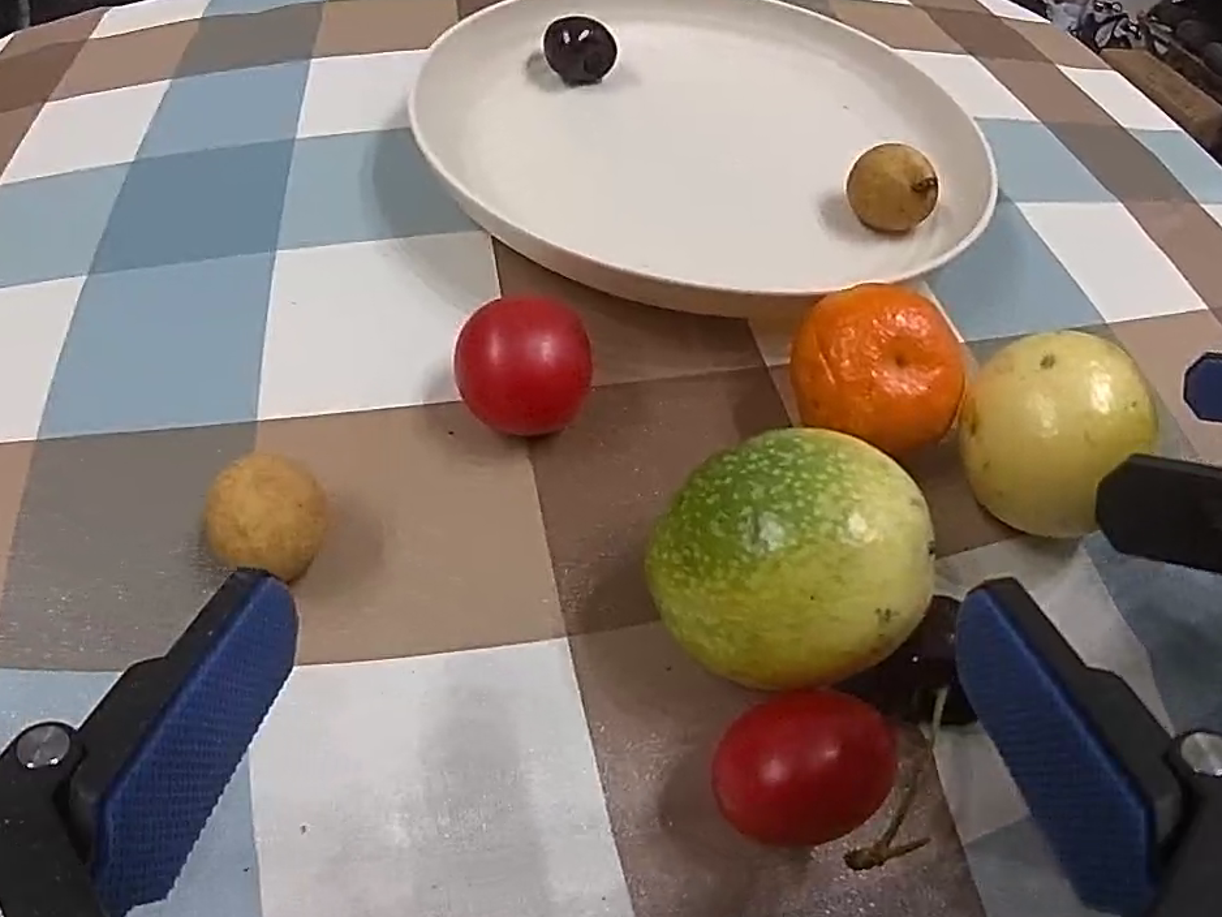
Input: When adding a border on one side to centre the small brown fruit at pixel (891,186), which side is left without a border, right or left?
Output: left
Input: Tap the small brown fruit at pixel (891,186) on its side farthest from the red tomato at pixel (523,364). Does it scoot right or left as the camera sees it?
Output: left
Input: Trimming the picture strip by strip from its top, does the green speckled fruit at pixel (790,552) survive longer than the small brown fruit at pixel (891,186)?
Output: yes
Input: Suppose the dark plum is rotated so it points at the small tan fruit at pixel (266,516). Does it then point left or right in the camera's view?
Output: left
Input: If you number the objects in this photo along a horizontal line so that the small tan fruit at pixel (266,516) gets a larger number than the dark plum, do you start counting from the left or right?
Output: right
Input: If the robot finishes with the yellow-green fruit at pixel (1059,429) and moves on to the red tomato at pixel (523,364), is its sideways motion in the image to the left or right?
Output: left
